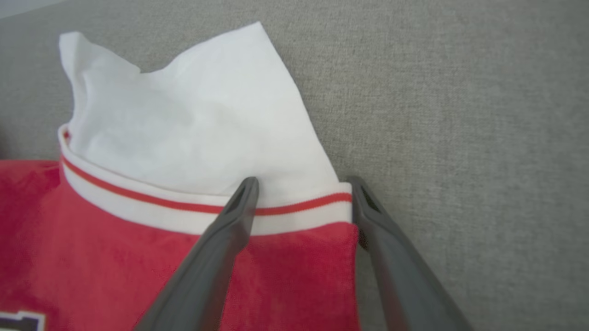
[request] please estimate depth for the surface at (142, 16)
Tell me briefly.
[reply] The surface at (142, 16) sits 163 millimetres from the camera.
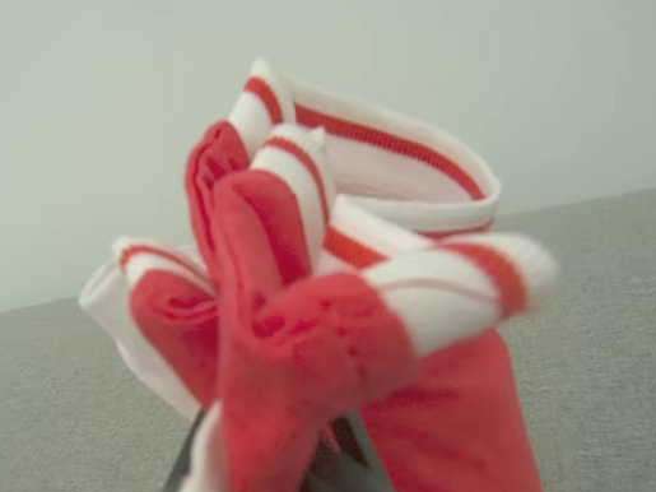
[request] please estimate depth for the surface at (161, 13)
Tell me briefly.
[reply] The surface at (161, 13) sits 529 millimetres from the camera.
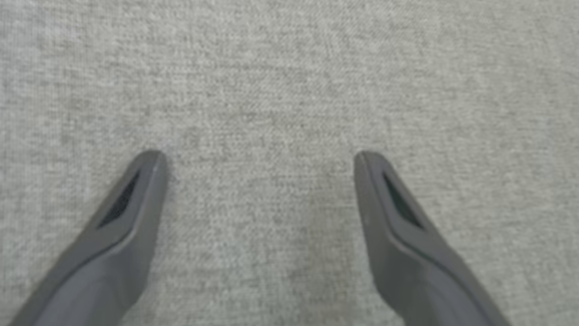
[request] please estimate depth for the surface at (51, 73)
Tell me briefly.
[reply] The surface at (51, 73) sits 88 millimetres from the camera.
